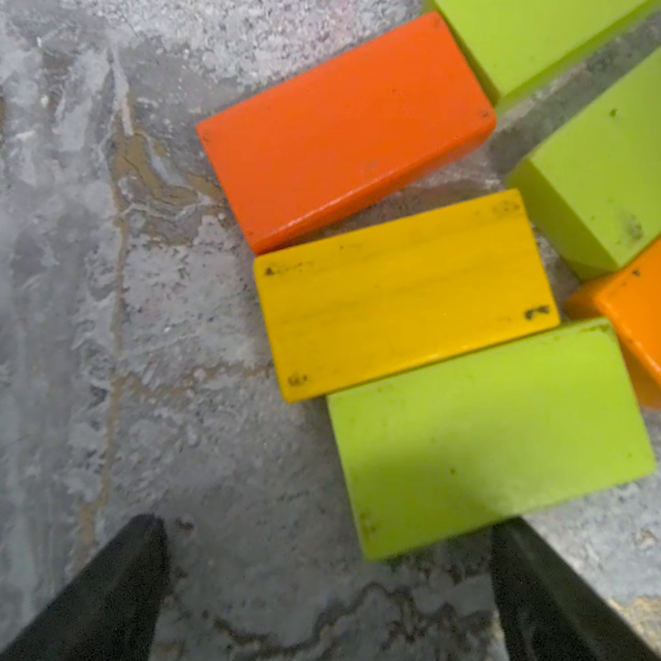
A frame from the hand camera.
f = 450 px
Question: Looking at this photo, what's the depth of the yellow block at pixel (400, 295) (centimeters)? A rough figure will do.
Answer: 9

Question: Let me know the length of the yellow block at pixel (400, 295). Answer in centimeters. A rough figure will do.
Answer: 6

Question: What's the end-to-end length of the green block at pixel (486, 436) (centimeters)? A rough figure will do.
Answer: 6

